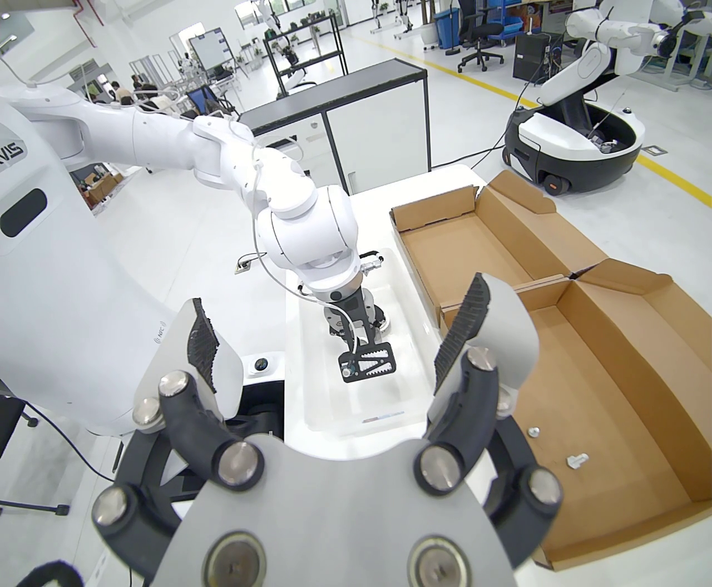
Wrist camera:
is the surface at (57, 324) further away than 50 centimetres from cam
No.

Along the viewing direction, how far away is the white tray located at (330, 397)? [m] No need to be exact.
0.46

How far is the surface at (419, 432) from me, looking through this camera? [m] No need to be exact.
0.38

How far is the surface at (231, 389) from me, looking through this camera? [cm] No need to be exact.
52

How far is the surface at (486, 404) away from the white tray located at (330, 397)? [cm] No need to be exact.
42

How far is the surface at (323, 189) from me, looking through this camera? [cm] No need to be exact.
30

